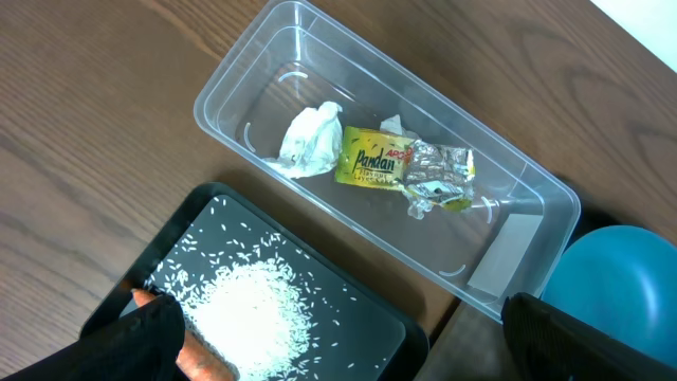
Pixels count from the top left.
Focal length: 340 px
Find the distance between the spot at pixel (274, 126) and the camera. (Unit: cm) Just the number. 36.1
Work out how far the spot at pixel (52, 249) is from the camera's viewpoint. (Unit: cm) Just the number. 32.3
What is the depth value of the spot at pixel (79, 217), in cm? Just the number. 32.8
Work out how far the spot at pixel (415, 239) is from the camera's viewpoint. (Unit: cm) Just the number. 37.5
If I'm looking through this camera, how far away is the spot at pixel (221, 295), in cm? Just the number. 33.9
What's the distance between the spot at pixel (561, 218) and the spot at pixel (327, 176), in cm? Just the number. 22.3
The spot at pixel (79, 217) is how far from the spot at pixel (415, 239), in cm? Just the number. 33.7
